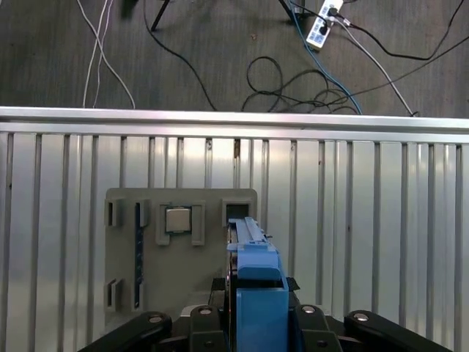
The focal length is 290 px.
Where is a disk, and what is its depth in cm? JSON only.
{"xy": [248, 241], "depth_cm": 15.1}
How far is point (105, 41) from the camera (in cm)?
126.5
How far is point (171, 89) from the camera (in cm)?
126.5
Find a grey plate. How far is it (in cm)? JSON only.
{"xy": [183, 278], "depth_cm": 39.6}
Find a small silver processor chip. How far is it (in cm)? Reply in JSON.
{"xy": [177, 219], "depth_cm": 38.8}
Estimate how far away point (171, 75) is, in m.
1.265
